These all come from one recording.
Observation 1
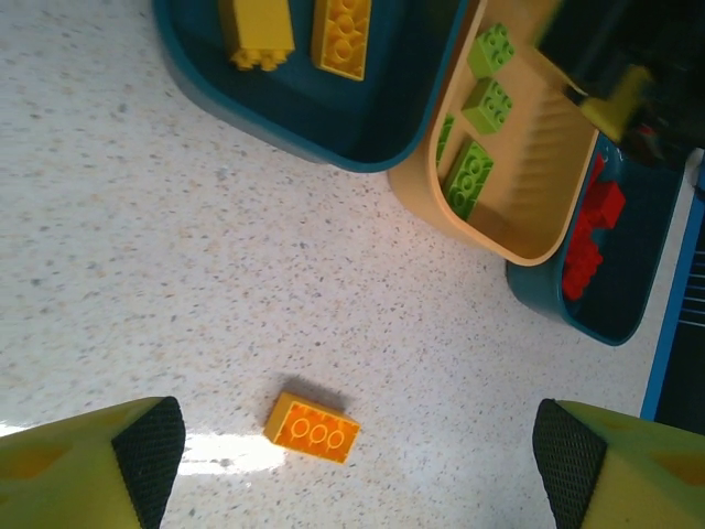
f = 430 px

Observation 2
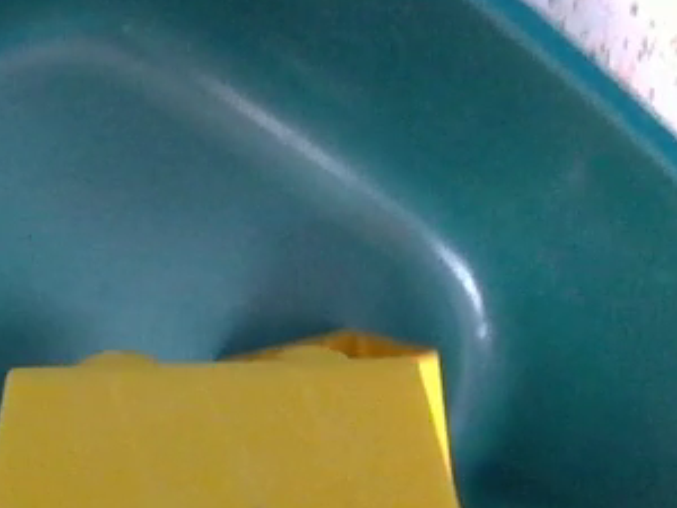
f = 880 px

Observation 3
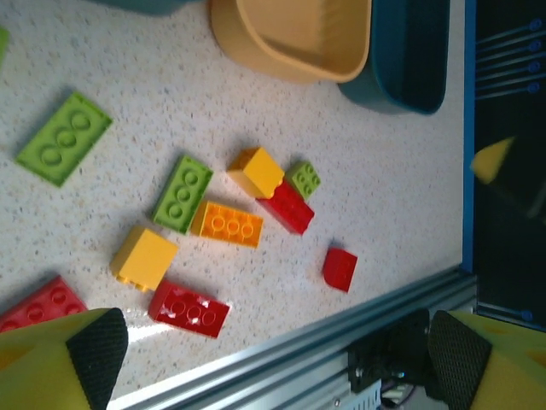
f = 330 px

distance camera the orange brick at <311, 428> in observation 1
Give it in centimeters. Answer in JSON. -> {"estimate_cm": 29.7}
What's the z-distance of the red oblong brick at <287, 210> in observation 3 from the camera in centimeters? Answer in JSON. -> {"estimate_cm": 34.6}
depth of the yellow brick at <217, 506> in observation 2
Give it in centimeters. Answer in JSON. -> {"estimate_cm": 6.1}
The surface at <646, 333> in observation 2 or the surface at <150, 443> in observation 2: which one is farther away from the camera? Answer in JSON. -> {"estimate": "surface at <646, 333> in observation 2"}
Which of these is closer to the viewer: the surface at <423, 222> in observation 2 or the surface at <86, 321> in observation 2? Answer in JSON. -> {"estimate": "surface at <86, 321> in observation 2"}
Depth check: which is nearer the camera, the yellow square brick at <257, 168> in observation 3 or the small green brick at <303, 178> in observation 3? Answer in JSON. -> {"estimate": "yellow square brick"}
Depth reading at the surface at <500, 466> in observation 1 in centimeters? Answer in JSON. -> {"estimate_cm": 44.7}
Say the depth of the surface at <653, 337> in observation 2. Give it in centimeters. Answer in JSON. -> {"estimate_cm": 16.7}
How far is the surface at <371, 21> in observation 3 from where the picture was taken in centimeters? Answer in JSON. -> {"estimate_cm": 34.9}
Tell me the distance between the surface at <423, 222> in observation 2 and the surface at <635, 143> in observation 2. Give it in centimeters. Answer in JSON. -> {"estimate_cm": 5.7}
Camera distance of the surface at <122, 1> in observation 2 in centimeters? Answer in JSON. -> {"estimate_cm": 15.0}
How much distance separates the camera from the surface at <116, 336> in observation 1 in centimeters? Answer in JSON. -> {"estimate_cm": 24.7}
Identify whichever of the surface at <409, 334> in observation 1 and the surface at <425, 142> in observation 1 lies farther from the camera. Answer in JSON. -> {"estimate": "surface at <409, 334> in observation 1"}
